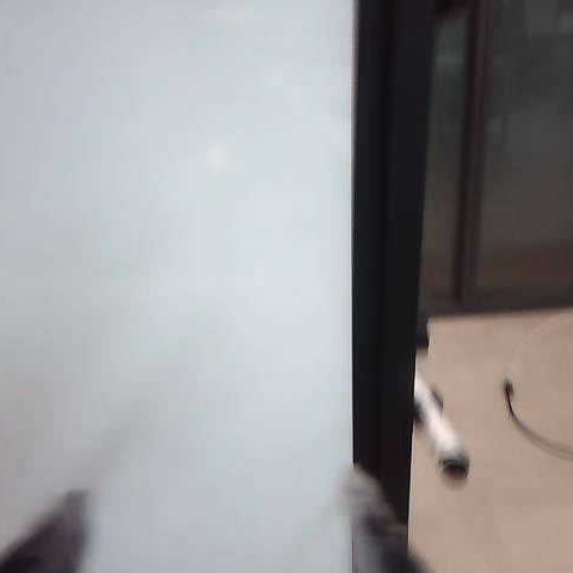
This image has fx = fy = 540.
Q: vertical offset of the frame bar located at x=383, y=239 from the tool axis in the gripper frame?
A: Down: 5.3 centimeters.
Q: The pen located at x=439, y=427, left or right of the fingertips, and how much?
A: Right: 10.8 centimeters.
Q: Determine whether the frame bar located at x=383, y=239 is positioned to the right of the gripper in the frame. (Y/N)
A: Y.
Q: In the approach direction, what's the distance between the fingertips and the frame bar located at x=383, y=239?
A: About 20.7 centimeters.
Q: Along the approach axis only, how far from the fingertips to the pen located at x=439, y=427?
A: About 17.6 centimeters.
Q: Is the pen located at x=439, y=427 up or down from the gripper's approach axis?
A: Down.
